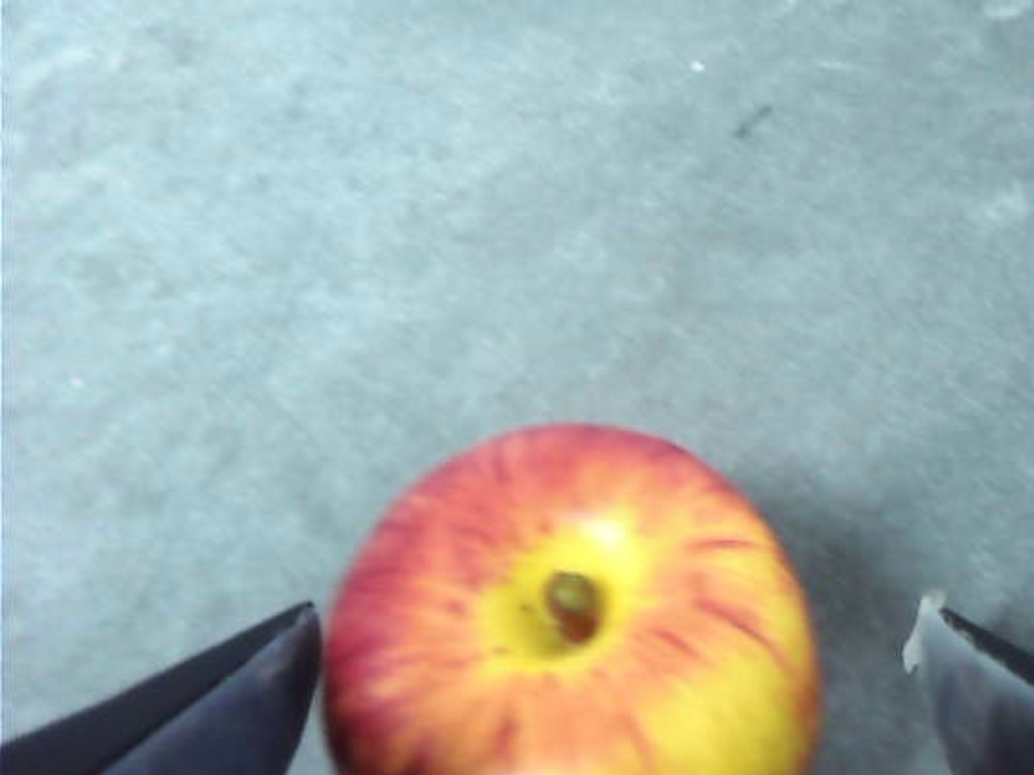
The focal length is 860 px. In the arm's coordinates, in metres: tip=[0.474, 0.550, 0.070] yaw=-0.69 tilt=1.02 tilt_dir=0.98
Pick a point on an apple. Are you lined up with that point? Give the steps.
Apple: at (577, 664)
Going straight down, the gripper lands at: (629, 626)
Offset right in the picture ≈ -0.002 m
Offset up in the picture ≈ -0.018 m
Picture right, in the arm's axes = (cos(yaw), sin(yaw)) = (cos(-0.69), sin(-0.69)) = (0.771, -0.637)
Picture up, in the arm's axes = (-sin(yaw), cos(yaw)) = (0.637, 0.771)
Move = offset right * picture right + offset up * picture up = -0.002 * (0.771, -0.637) + (-0.018) * (0.637, 0.771) = (-0.013, -0.013) m
Goal = tip + move = (0.474, 0.550) + (-0.013, -0.013) = (0.461, 0.537) m
Length of the move = sqrt((-0.013)^2 + (-0.013)^2) = 0.018 m
Lined up (within 0.02 m)? 0.018 < 0.02, so yes
